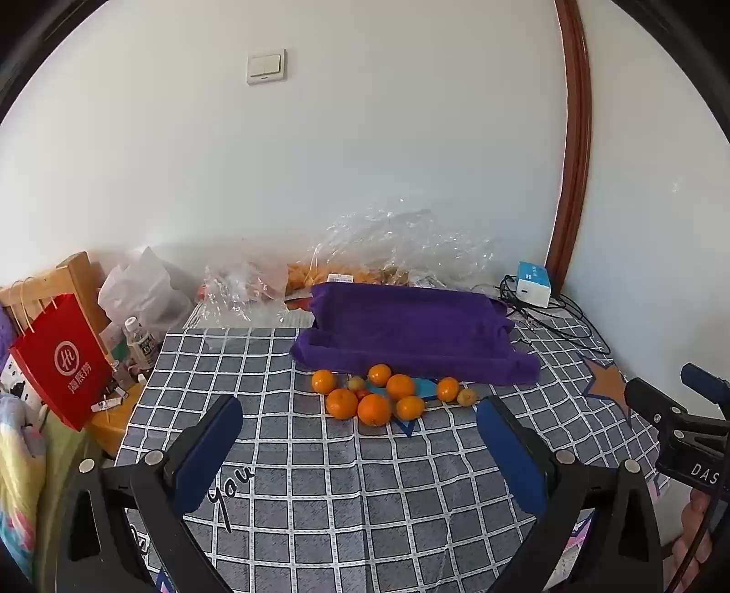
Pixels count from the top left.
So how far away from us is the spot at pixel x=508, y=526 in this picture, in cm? It's roughly 21.0 cm from the lens.
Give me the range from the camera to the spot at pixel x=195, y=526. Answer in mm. I'd say 198 mm.
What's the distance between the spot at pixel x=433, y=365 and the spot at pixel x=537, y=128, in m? Around 0.675 m.
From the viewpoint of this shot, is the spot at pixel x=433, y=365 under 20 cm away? no
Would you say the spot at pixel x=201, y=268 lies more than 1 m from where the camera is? no
